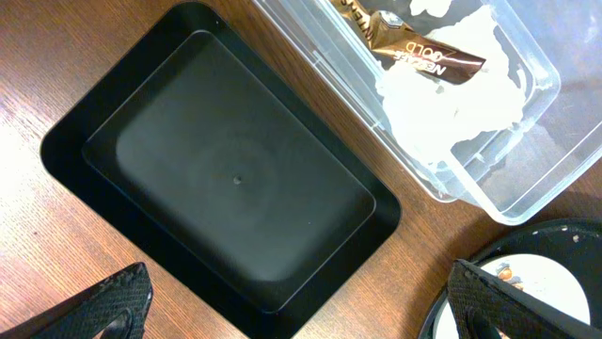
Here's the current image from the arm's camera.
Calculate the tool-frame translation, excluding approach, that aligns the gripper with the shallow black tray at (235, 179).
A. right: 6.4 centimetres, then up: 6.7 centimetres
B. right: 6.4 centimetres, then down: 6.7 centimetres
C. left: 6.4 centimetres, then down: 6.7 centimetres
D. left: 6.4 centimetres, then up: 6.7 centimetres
C

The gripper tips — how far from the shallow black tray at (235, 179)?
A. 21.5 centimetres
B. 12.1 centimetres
A

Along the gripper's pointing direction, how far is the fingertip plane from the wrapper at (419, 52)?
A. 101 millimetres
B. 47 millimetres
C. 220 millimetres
C

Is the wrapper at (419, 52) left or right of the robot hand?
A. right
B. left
A

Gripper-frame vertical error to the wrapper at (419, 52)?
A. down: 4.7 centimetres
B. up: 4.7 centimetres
B

